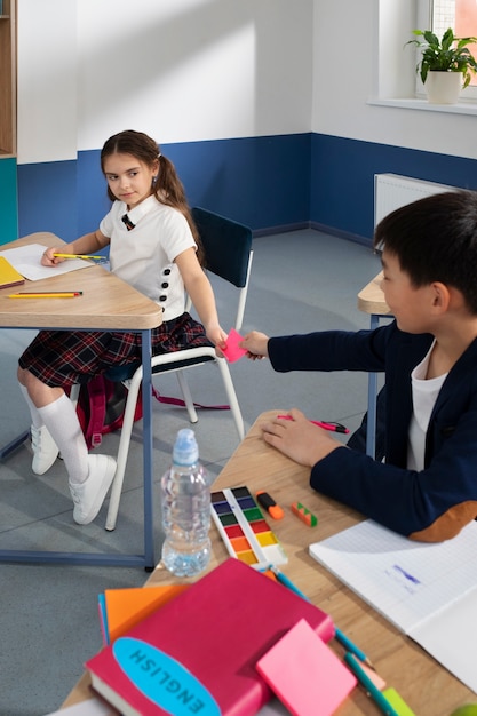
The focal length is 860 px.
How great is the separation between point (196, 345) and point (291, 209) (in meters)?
3.47

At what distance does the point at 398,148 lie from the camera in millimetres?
4961

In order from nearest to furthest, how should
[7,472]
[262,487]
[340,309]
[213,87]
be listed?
[262,487] < [7,472] < [340,309] < [213,87]

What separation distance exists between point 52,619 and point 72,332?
0.75 metres

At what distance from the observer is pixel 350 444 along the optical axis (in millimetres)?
2508

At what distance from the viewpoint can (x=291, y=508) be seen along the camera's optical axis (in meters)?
1.18

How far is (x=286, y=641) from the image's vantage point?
858 mm

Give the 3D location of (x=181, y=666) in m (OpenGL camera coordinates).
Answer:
(-0.06, -0.30, -0.84)

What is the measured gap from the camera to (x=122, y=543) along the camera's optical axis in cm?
230

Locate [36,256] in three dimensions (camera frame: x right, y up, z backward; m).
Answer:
(-0.58, 0.29, -2.44)

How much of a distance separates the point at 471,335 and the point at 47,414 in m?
1.27

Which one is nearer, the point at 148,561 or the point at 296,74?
the point at 148,561

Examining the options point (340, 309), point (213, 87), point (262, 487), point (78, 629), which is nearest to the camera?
point (262, 487)

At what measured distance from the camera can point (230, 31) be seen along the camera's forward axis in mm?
4961

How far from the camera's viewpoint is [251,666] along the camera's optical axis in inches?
32.9

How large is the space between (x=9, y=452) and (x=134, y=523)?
601mm

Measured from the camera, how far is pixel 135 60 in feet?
15.2

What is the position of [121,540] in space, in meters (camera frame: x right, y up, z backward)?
(-0.32, -0.49, -2.31)

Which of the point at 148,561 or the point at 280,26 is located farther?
the point at 280,26

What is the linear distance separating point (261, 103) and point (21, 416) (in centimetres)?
300

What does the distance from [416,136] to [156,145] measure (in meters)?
2.80

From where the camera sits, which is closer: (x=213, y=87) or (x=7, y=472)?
(x=7, y=472)

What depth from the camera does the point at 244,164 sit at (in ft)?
17.6
